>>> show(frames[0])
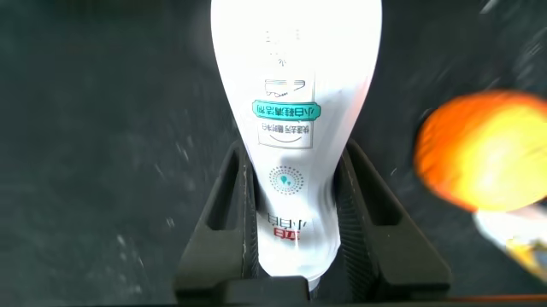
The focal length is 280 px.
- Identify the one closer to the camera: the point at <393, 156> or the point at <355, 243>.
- the point at <355, 243>
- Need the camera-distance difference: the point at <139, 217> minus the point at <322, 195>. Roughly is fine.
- ~12 cm
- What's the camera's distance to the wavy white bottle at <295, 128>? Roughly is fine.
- ~8 cm
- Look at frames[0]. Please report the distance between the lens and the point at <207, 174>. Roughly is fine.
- ~21 cm
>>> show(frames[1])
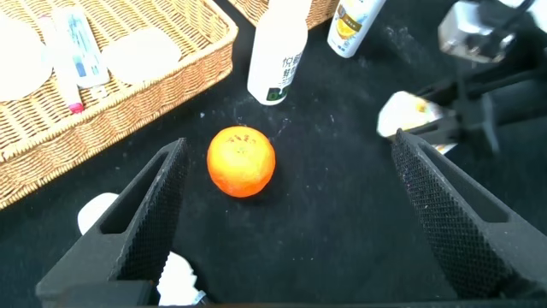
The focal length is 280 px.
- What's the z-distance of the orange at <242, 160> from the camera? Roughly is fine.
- ~27 cm
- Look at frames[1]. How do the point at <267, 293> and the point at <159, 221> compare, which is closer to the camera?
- the point at <159, 221>
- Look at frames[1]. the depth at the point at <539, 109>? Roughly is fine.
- ~24 cm
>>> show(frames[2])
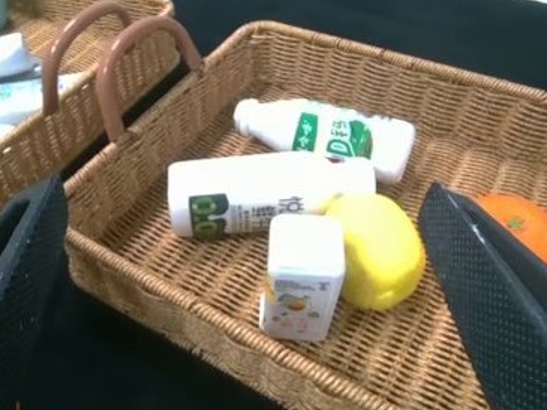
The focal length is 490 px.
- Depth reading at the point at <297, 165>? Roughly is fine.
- ~37 cm
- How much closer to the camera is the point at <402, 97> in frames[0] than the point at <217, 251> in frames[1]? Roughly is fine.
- 9 cm
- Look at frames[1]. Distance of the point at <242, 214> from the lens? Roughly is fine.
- ~31 cm
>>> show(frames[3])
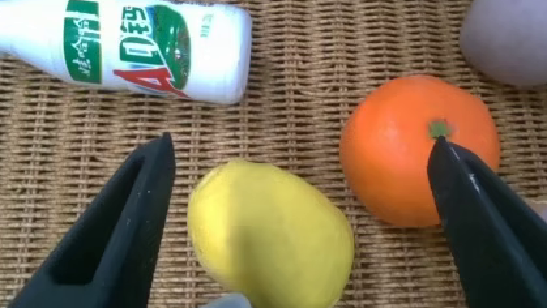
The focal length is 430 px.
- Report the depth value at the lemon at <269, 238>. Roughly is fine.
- ~17 cm
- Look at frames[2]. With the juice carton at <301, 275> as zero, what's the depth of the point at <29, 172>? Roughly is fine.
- ~13 cm
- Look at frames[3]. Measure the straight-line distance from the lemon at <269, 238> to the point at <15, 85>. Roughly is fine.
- ~19 cm
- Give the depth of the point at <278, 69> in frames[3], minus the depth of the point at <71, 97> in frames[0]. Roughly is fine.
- 8 cm
